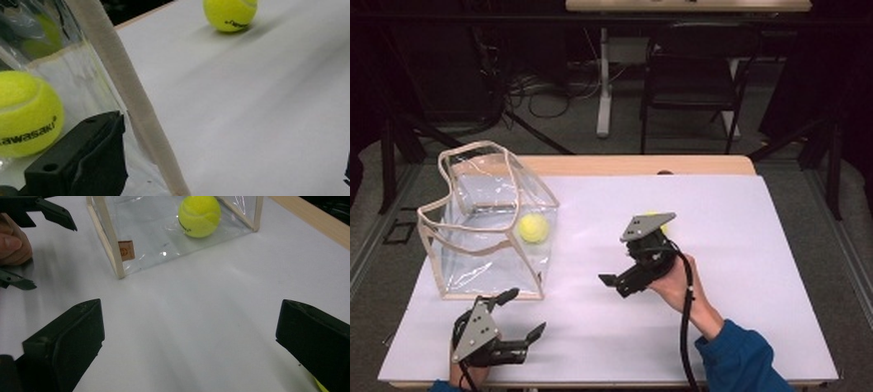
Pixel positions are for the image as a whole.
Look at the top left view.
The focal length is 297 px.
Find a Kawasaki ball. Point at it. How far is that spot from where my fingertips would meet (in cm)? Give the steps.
Where the fingertips would meet: pixel (242, 133), depth ≈ 11.2 cm
Kawasaki ball: pixel (11, 113), depth ≈ 20.1 cm
Forward = object depth − fingertip depth = 20.1 − 11.2 = 8.9 cm
Right of the fingertips ≈ -15.0 cm
Down from the fingertips ≈ -1.2 cm
Distance = √(forward² + right² + down²) = √(8.9² + (-15.0)² + (-1.2)²) = 17.5 cm
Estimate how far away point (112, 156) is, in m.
0.096
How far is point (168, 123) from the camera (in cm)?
24.4
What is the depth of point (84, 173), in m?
0.079
